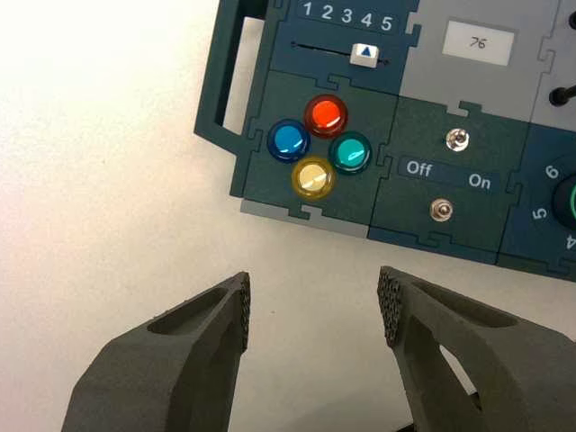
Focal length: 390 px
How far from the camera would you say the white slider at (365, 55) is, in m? 0.271 m
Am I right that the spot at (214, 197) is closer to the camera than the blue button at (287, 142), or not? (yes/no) no
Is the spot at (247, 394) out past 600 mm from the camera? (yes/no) no
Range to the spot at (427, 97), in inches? 11.2 in
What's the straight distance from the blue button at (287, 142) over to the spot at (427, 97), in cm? 10.8 cm
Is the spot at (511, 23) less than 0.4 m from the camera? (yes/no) yes
